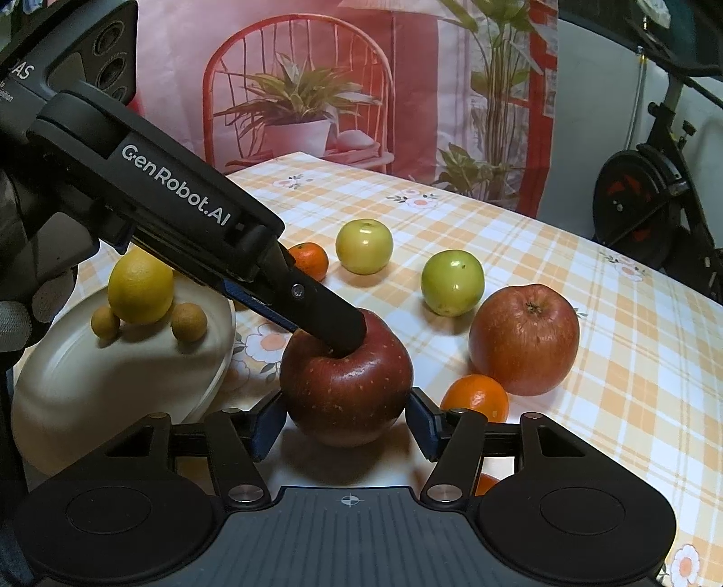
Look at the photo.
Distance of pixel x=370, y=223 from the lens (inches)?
10.5 inches.

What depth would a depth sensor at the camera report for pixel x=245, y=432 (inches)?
3.7 inches.

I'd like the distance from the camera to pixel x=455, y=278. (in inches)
8.3 inches.

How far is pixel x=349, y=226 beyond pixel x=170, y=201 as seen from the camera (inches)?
7.7 inches.

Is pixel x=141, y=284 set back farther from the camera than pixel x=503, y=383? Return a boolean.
True

